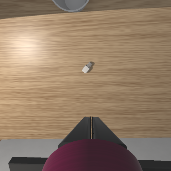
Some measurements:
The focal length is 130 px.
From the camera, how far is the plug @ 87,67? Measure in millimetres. 415 millimeters
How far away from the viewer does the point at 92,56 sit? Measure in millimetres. 417 millimeters
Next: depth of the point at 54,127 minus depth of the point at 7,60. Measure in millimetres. 87 millimeters
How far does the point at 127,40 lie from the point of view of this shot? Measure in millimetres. 397 millimeters
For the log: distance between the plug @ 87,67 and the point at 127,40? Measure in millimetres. 147 millimeters
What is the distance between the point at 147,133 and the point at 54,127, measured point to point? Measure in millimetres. 359 millimeters
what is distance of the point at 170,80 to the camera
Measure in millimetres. 438 millimeters
